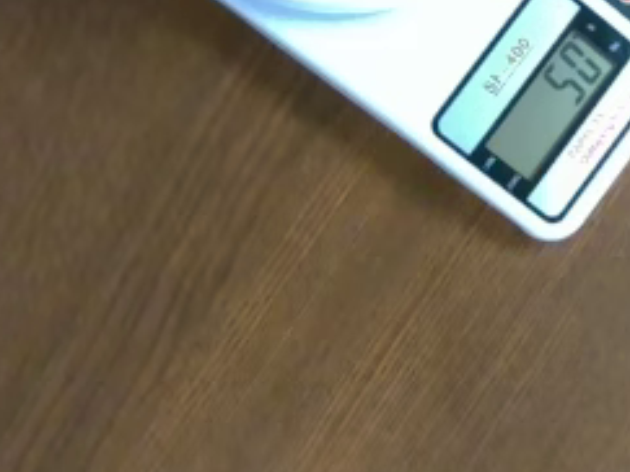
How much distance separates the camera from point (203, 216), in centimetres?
Approximately 31.7 centimetres.
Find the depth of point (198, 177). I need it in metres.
Approximately 0.319 metres.
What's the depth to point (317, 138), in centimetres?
Approximately 31.3 centimetres.
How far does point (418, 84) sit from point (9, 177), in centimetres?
Approximately 15.1 centimetres.
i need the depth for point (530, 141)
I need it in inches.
Approximately 11.1 inches.
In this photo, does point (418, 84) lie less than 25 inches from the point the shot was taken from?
Yep.
